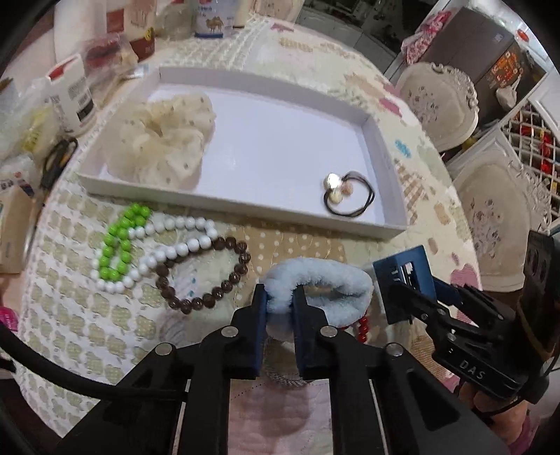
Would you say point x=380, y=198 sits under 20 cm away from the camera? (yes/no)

no

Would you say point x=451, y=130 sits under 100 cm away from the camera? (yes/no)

yes

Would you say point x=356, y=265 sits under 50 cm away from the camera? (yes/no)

yes

